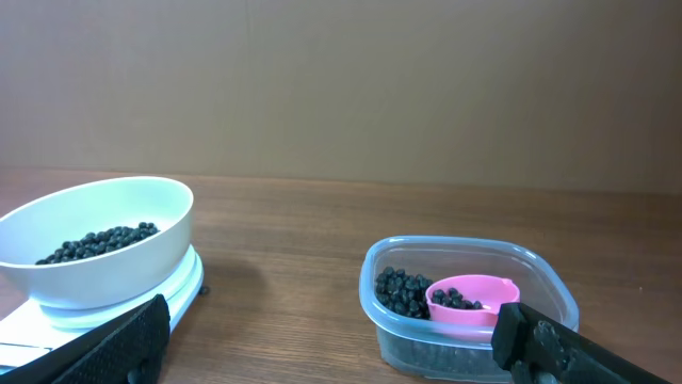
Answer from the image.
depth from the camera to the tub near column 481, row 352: 24 cm
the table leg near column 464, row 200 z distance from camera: No table leg in view
